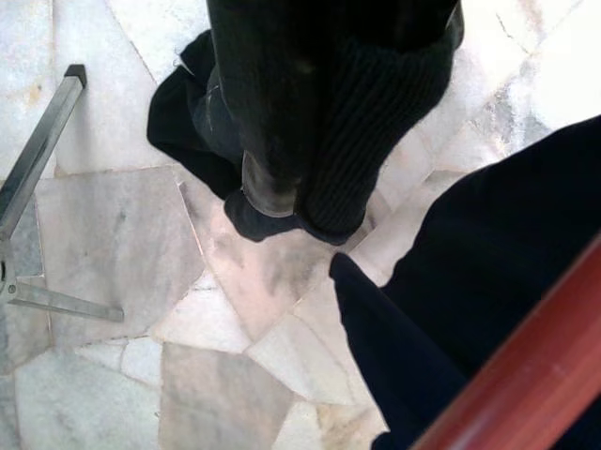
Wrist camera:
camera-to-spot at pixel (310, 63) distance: 68 mm.
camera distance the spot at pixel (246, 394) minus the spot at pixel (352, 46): 632 mm.
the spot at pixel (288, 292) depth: 659 mm.
